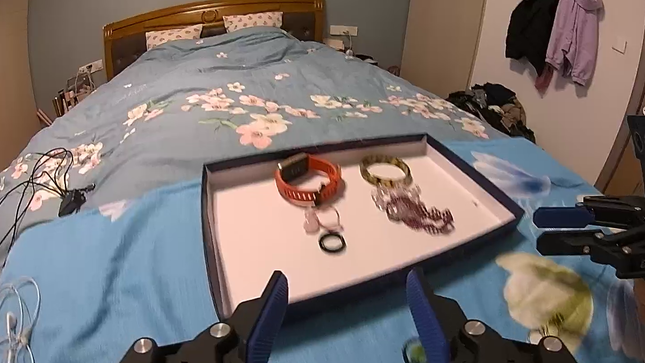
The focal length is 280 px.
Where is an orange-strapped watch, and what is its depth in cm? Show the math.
Position in the image: (295, 166)
Endpoints: (276, 169), (337, 189)
Span in pixels = √((337 − 276)² + (189 − 169)²) = 64 px
Actual span ≈ 6.7 cm
Depth = focal length × actual span / span in pixels = 280 × 6.7 / 64 = 29.3 cm
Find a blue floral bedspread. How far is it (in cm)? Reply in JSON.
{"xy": [119, 272], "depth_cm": 17.6}
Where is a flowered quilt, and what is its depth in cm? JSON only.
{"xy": [192, 104], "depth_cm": 57.5}
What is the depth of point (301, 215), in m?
0.263
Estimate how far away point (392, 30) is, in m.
2.235
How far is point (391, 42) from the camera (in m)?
2.314
